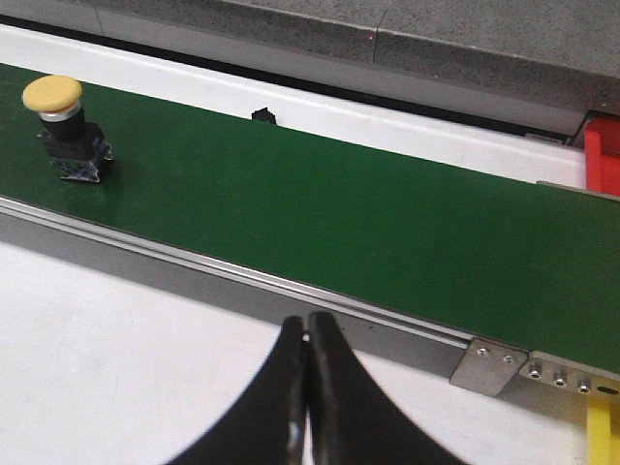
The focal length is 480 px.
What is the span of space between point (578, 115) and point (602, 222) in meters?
0.180

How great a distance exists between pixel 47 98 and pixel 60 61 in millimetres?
348

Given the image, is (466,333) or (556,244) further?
(556,244)

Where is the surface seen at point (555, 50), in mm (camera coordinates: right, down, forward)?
(237, -163, 459)

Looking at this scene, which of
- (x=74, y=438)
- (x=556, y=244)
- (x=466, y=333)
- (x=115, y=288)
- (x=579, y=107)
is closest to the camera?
(x=466, y=333)

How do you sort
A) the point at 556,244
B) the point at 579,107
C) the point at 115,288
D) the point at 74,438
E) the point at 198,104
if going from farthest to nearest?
the point at 198,104 > the point at 579,107 > the point at 115,288 > the point at 556,244 > the point at 74,438

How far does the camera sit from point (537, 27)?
0.486 metres

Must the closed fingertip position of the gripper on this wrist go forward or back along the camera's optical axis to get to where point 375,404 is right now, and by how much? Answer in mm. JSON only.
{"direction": "back", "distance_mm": 41}

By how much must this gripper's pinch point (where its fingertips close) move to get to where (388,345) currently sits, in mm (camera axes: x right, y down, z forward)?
(60, 63, 250)

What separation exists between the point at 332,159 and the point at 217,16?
25.5 cm

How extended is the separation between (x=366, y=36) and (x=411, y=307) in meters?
0.304

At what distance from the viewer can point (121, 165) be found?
387mm

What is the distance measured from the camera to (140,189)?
0.369 meters

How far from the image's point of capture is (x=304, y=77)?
56.8cm

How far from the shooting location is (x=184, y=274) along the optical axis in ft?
1.323

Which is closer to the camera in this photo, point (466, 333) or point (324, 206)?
point (466, 333)

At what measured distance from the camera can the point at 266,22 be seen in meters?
0.517

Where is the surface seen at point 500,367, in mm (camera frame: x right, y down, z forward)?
(124, 93, 307)

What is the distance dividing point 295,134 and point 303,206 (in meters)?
0.082

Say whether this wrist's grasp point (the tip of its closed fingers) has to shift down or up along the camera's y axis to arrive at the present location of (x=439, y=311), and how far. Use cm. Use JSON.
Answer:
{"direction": "down", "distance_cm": 2.5}

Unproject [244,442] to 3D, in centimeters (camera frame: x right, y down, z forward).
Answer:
(-0.8, 3.0, 6.5)

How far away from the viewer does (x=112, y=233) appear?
0.346m

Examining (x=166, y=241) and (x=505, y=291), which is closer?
(x=505, y=291)

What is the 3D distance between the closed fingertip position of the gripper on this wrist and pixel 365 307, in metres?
0.199

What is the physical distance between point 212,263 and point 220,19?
0.327 meters

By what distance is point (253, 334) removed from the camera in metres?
0.369

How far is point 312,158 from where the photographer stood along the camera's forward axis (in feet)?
1.290
